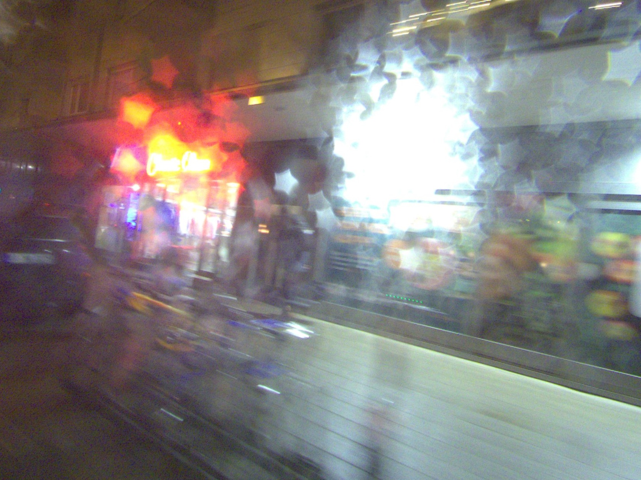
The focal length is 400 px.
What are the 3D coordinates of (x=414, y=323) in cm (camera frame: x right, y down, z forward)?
(151, 131, 642)

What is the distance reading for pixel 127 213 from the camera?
1256cm

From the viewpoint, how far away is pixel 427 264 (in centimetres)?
646

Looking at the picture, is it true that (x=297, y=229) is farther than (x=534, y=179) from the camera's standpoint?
Yes

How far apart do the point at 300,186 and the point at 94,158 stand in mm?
8967

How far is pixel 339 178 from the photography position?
24.6 feet

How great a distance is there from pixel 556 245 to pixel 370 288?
2.86 m

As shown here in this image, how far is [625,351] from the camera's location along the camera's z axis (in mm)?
4976

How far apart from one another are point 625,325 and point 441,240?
2511 mm

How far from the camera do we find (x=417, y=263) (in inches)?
258

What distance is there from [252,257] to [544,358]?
574 cm

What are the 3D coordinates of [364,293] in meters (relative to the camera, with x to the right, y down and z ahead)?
(0.78, 0.92, 7.01)

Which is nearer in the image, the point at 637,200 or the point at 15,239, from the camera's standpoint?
the point at 15,239

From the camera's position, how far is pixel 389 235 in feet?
22.5

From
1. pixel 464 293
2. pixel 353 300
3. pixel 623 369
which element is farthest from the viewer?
pixel 353 300

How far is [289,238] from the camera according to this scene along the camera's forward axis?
6665mm

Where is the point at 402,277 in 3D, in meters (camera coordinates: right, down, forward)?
(1.37, 0.60, 6.68)

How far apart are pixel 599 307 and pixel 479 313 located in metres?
1.44

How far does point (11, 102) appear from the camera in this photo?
17088 millimetres

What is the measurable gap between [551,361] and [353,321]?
3.04m

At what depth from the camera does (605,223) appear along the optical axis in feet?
17.0

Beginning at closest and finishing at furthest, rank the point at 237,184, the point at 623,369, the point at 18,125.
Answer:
the point at 623,369, the point at 237,184, the point at 18,125

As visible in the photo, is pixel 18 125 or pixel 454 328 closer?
pixel 454 328
